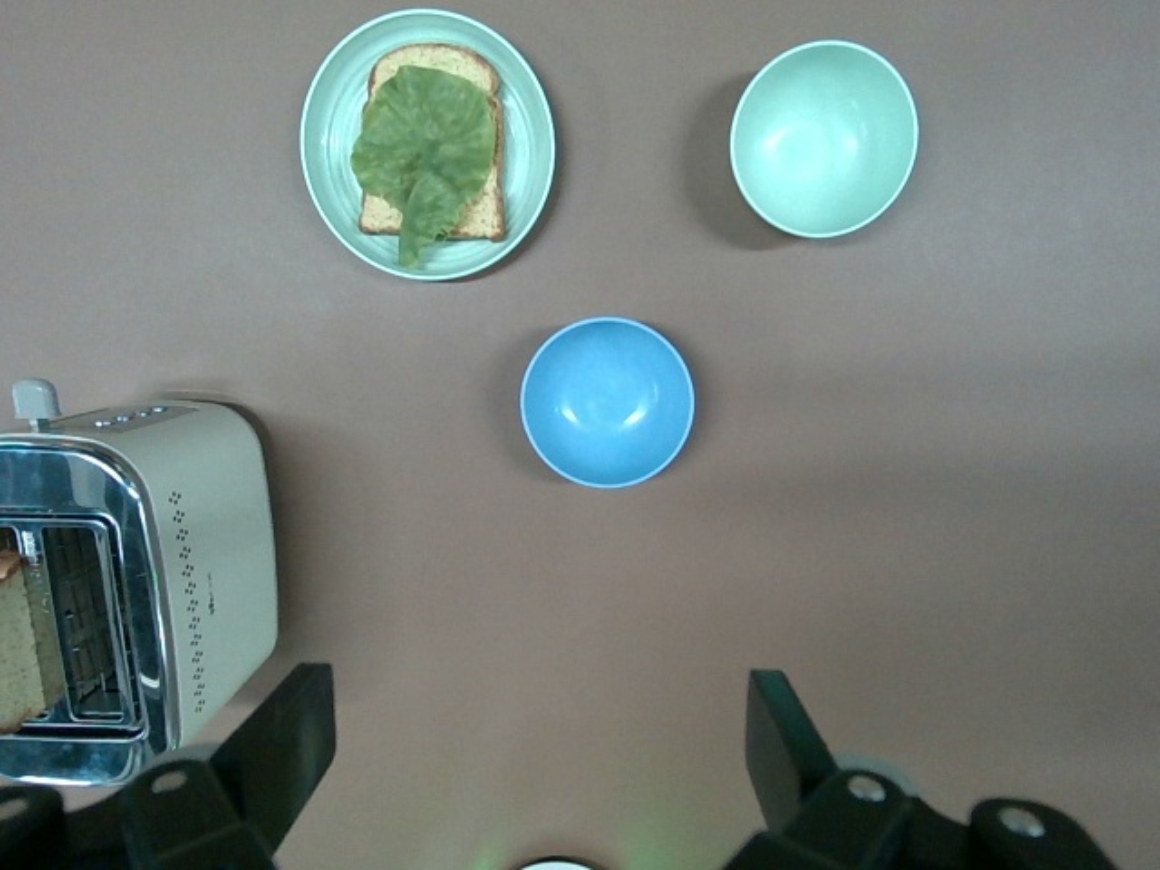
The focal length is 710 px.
Q: 240 millimetres of clearance, enough for the mint-green bowl at (823, 136)? Yes or no?
A: Yes
Q: Would the blue bowl at (606, 397) make it through a 200 millimetres-wide passage? Yes or no?
A: Yes
Q: Can you estimate how far the green plate at (336, 98) is from the blue bowl at (606, 397) in mm? Leave out the unit.
A: 319
